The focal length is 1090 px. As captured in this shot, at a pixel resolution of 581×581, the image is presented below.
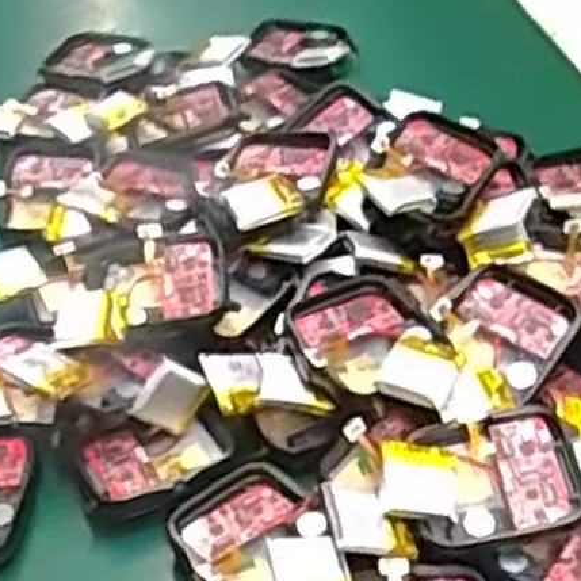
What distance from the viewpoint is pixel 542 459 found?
0.28 m

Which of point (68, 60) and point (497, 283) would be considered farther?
point (68, 60)

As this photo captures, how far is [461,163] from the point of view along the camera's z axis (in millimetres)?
372

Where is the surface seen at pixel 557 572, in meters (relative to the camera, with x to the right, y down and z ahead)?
(0.066, 0.070, 0.267)

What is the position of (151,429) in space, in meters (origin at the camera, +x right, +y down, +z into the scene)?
(-0.041, 0.041, 0.315)

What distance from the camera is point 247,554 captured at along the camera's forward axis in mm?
282

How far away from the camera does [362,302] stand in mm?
323

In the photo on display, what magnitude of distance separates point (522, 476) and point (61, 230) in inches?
7.52

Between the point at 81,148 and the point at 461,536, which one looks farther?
the point at 81,148

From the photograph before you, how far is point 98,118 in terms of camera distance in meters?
0.43

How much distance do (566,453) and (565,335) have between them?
0.149ft

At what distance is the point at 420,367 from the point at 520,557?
0.06 metres

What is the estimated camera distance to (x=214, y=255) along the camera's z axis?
1.104 ft

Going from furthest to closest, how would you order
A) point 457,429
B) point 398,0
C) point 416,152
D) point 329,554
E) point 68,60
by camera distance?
point 398,0 → point 68,60 → point 416,152 → point 457,429 → point 329,554

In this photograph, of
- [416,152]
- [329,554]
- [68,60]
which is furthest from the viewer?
[68,60]

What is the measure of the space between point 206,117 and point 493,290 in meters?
0.15

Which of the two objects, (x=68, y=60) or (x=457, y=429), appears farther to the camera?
(x=68, y=60)

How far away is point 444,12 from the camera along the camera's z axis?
58.6cm

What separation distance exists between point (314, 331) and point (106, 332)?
0.196 feet

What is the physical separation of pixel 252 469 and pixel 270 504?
11 mm

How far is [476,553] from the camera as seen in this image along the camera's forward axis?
266 millimetres

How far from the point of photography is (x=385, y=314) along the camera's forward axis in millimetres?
320

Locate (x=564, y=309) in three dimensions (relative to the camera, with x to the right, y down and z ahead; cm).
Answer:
(7.9, 0.6, 32.1)
